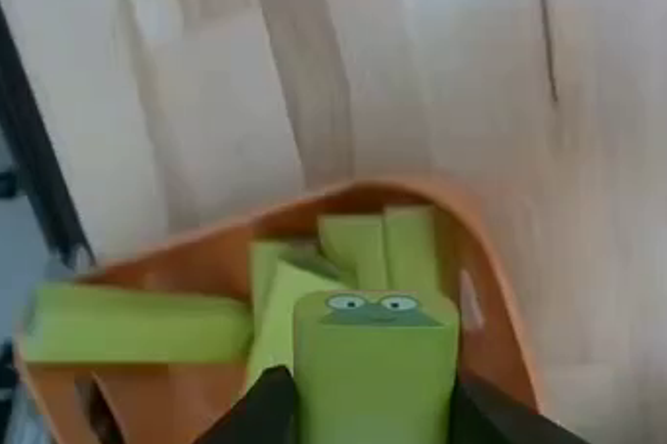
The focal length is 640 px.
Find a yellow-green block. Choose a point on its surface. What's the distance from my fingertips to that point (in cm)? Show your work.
Where the fingertips would meet: at (382, 402), depth ≈ 10.9 cm
Yellow-green block: at (96, 325), depth ≈ 19.8 cm
Forward = object depth − fingertip depth = 19.8 − 10.9 = 8.9 cm
Right of the fingertips ≈ -8.0 cm
Down from the fingertips ≈ -0.9 cm
Straight-line distance = √(forward² + right² + down²) = √(8.9² + (-8.0)² + (-0.9)²) = 12.0 cm
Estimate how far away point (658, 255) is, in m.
0.193
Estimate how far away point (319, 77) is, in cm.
20.3
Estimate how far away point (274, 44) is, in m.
0.203
